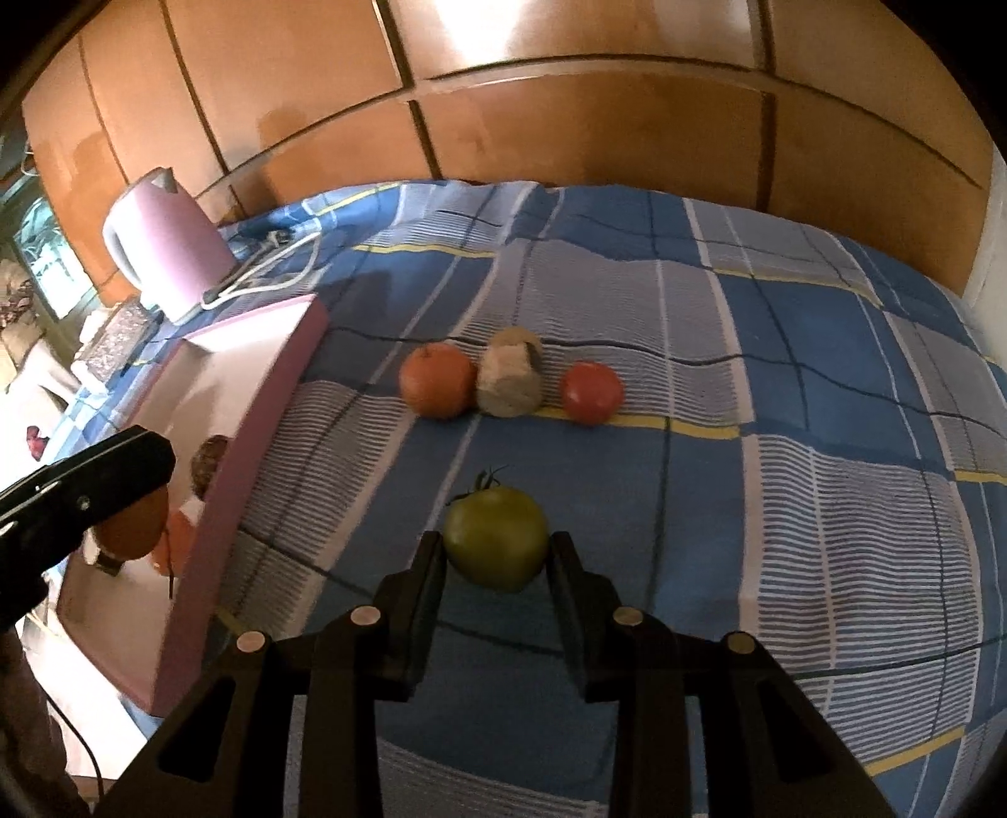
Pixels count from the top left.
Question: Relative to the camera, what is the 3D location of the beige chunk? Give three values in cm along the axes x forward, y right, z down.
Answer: (17.2, 0.6, -2.6)

